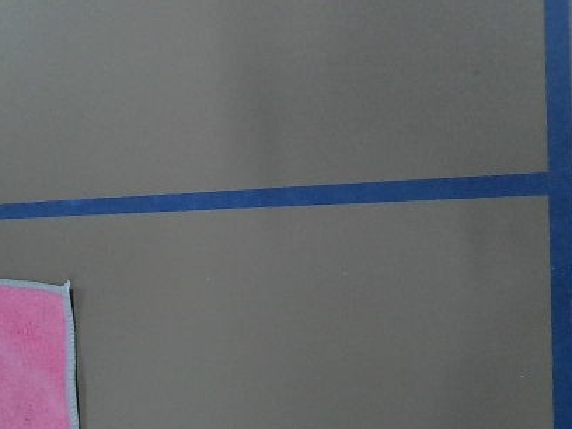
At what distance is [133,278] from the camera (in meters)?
0.373

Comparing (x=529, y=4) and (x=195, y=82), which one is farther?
(x=195, y=82)

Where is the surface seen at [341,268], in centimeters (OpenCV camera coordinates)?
(2.8, 2.7, 32.3)

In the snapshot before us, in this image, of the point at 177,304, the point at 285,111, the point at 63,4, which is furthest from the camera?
the point at 63,4

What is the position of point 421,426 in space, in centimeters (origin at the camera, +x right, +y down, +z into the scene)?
(6.4, 10.1, 30.8)

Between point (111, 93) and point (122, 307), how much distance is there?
0.126 metres

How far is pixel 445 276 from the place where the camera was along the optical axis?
30.3cm

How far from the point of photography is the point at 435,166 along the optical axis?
0.304 metres

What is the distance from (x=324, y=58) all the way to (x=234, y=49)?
0.052 m

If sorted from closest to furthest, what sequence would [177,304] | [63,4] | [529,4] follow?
[529,4] → [177,304] → [63,4]

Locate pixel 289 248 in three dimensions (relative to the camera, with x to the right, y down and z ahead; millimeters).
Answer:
(2, 18, 334)

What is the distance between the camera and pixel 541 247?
28.6 centimetres

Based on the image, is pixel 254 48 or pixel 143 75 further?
pixel 143 75

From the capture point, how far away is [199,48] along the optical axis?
35.5cm

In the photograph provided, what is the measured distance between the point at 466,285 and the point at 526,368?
1.75 inches

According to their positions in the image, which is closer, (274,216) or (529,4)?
(529,4)

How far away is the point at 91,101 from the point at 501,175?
236 mm

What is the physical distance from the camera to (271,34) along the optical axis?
337 millimetres

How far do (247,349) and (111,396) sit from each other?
0.319 ft

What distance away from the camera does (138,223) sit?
0.372m

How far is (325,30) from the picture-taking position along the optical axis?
325 mm

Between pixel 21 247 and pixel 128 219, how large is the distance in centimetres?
8.5

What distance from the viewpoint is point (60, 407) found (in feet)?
1.278
